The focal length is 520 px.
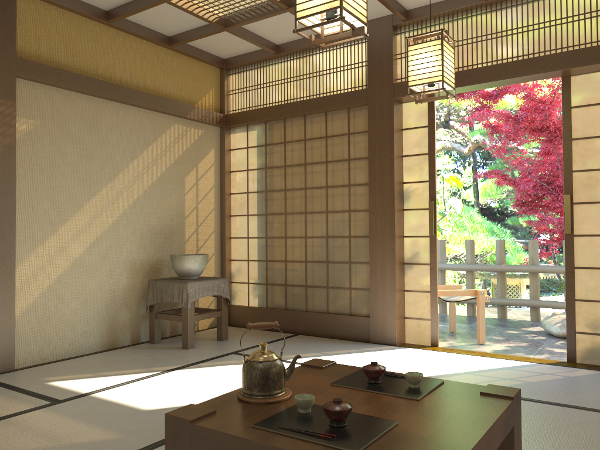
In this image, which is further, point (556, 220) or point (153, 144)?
point (556, 220)

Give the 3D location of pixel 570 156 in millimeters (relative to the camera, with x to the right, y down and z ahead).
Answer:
(2108, -537, 4051)

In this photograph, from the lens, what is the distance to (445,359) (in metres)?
4.11

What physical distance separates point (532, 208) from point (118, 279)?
5.44 metres

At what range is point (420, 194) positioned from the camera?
4.74 metres

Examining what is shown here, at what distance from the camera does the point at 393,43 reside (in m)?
4.71

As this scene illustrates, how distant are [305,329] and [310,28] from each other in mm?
3665

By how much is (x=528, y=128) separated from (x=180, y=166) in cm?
433

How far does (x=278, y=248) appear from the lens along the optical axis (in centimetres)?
551

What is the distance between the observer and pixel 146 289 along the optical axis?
4980 mm

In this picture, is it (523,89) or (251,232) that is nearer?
(251,232)

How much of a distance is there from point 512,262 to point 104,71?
8.17 m

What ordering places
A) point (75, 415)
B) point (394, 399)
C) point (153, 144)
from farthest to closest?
point (153, 144) → point (75, 415) → point (394, 399)

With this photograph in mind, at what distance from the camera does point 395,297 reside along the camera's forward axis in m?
4.65

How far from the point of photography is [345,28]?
2.22 m

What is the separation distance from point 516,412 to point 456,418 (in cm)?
39

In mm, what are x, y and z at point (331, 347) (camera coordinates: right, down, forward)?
(276, 1079, 4569)

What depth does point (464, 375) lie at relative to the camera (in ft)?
11.9

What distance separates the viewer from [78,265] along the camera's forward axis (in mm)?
4397

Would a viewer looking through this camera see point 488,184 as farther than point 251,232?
Yes

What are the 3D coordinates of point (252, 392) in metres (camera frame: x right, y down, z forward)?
(-0.18, 0.65, 2.02)

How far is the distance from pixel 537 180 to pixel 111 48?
17.5 ft

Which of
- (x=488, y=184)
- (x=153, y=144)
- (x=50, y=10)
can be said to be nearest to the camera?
(x=50, y=10)
